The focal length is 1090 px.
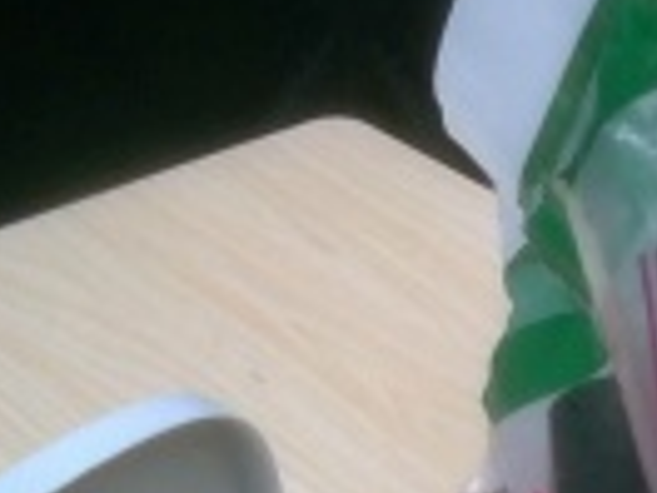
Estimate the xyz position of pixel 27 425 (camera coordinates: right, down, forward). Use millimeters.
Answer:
(-123, 77, 479)

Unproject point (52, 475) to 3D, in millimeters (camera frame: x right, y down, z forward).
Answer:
(-47, 40, 197)

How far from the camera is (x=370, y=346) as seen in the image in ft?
1.700

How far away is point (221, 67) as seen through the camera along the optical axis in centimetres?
129.4

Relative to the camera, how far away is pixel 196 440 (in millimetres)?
216

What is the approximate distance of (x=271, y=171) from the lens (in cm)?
66.1

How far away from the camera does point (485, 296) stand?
551 millimetres

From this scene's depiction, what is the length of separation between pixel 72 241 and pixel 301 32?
81.1cm

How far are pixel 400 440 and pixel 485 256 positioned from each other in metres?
0.152

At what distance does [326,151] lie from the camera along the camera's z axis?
68.0 centimetres

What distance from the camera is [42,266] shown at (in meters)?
0.580

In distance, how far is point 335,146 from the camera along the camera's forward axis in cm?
68.4

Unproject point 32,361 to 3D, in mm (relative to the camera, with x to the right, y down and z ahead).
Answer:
(-129, 53, 516)

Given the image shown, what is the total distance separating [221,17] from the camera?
128.3 cm

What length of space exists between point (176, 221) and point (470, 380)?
0.202 metres

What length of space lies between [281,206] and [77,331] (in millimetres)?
144
